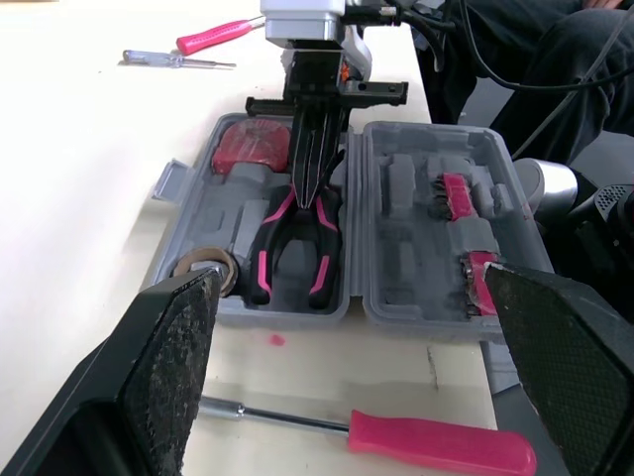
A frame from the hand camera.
the red block near x=247, y=148 depth (cm) = 31.3
the surface at x=309, y=398 distance to camera (cm) = 20.5
the surface at x=358, y=198 distance from the surface at x=291, y=283 (cm) = 8.0
nearer the camera, the surface at x=473, y=314 or the surface at x=358, y=198 = surface at x=473, y=314
distance camera to the surface at x=325, y=276 (cm) = 23.2
